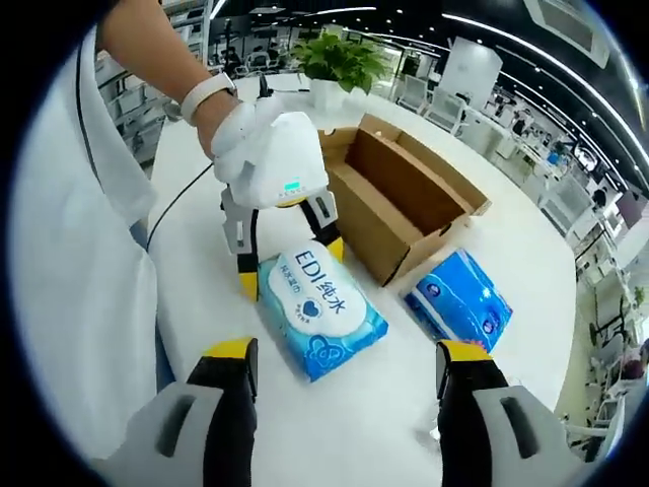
Q1. Give me the width of the wet wipes pack at (326, 317), please.
[1] 6.1 centimeters [2] 4.3 centimeters [3] 8.9 centimeters
A1. [3]

Q2. Tell me how far into the scene the box at (402, 197) sits, measured from the camera.
[1] 38.0 centimeters [2] 22.1 centimeters [3] 7.5 centimeters [4] 12.9 centimeters
A2. [1]

Q3. Need depth of the potted plant at (339, 66) from the camera.
[1] 54.3 centimeters [2] 32.1 centimeters
A3. [1]

